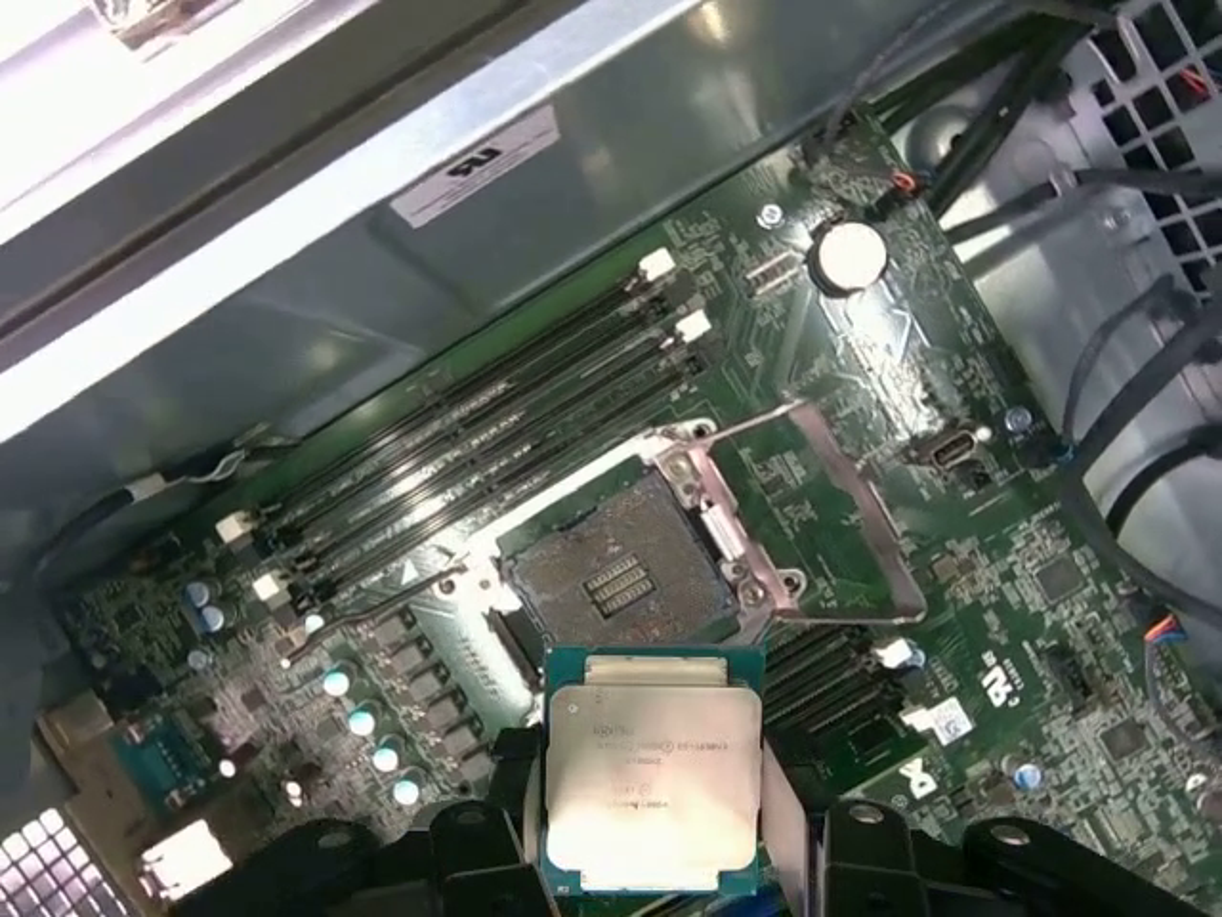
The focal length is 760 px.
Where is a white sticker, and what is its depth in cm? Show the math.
Location: (537, 132)
Edges: (402, 215), (554, 119)
Apparent span = sqrt((554 - 402)^2 + (215 - 119)^2) = 180 px
True span ≈ 3.0 cm
Depth = focal length * true span / apparent span = 760 * 3.0 / 180 = 12.7 cm
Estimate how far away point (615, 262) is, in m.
0.233
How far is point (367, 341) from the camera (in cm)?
18.7
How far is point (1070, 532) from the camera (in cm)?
24.0
